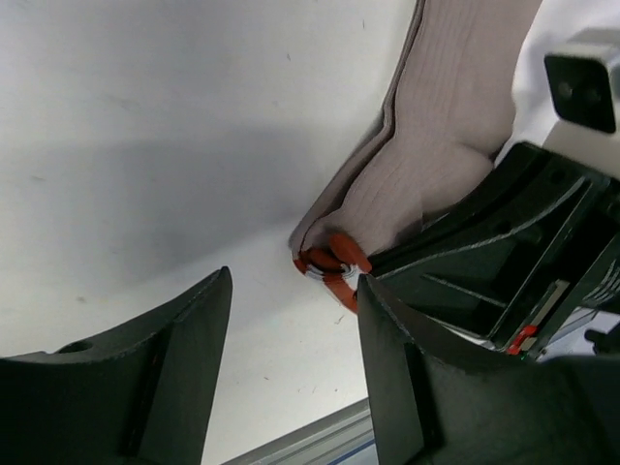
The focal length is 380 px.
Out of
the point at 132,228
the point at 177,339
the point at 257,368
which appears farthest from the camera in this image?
the point at 257,368

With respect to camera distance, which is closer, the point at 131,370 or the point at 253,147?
the point at 131,370

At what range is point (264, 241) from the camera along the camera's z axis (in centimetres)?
17.9

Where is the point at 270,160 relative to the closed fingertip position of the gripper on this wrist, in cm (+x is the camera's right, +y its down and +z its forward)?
(-1.0, -4.9, 0.9)

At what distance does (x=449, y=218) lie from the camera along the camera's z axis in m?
0.209

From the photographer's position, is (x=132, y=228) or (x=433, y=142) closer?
(x=132, y=228)

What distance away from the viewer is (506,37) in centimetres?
19.3

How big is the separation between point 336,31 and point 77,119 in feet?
0.315

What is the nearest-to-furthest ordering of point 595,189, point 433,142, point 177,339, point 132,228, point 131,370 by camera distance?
point 131,370 < point 177,339 < point 132,228 < point 595,189 < point 433,142

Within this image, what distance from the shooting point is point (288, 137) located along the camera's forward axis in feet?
0.513

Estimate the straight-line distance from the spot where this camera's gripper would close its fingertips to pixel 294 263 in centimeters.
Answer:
4.5

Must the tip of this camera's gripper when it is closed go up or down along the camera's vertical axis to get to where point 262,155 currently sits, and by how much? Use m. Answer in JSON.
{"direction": "up", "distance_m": 0.050}

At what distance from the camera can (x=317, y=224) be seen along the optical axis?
0.188 m

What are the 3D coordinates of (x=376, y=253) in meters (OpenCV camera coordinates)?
(0.038, 0.010, 0.211)

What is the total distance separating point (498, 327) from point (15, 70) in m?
0.231

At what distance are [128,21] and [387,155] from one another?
0.125m

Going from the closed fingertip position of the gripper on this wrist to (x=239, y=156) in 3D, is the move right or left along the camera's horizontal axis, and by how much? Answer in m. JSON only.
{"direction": "left", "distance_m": 0.021}

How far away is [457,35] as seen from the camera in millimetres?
176

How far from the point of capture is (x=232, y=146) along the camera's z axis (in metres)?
0.146

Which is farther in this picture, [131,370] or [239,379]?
[239,379]

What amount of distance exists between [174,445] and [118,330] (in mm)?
30

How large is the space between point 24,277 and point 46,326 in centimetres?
2.4

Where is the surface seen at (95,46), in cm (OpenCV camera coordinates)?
(-6.1, -5.4, 10.8)

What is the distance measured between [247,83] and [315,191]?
2.38 inches

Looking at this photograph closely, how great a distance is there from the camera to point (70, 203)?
126 mm

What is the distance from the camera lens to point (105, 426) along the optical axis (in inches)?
2.42

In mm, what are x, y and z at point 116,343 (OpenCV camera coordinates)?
(-39, 22, 77)
